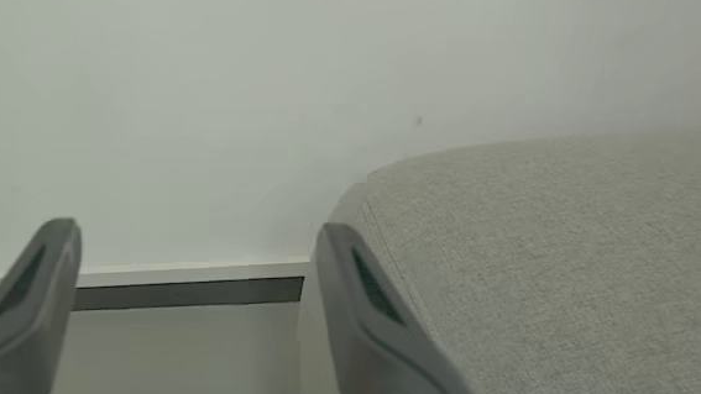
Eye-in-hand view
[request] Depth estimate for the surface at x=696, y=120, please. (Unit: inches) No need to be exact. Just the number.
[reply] 31
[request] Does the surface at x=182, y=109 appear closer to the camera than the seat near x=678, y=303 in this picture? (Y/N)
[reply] N.
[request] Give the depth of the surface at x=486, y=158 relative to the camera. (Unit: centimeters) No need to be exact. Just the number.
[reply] 45
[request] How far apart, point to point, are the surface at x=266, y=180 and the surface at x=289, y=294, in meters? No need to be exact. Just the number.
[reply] 0.17
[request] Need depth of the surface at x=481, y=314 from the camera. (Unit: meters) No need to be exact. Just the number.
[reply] 0.32
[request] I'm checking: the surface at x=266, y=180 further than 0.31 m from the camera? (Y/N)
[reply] Y.
